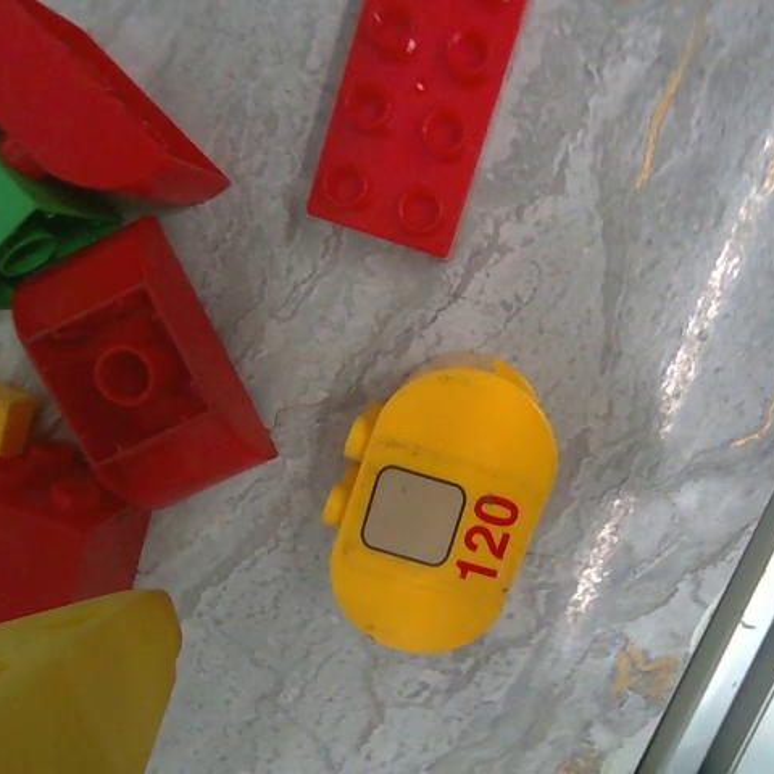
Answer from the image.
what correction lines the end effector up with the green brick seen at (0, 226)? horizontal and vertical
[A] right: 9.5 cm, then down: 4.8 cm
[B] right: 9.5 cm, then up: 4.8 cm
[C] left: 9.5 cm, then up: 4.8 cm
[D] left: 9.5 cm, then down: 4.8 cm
[C] left: 9.5 cm, then up: 4.8 cm
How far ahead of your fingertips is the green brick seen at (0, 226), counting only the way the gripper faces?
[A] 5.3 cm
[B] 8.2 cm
[A] 5.3 cm
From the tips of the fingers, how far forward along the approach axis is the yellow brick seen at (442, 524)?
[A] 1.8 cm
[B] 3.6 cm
[B] 3.6 cm
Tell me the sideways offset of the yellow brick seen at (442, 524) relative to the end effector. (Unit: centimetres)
left: 1.0 cm
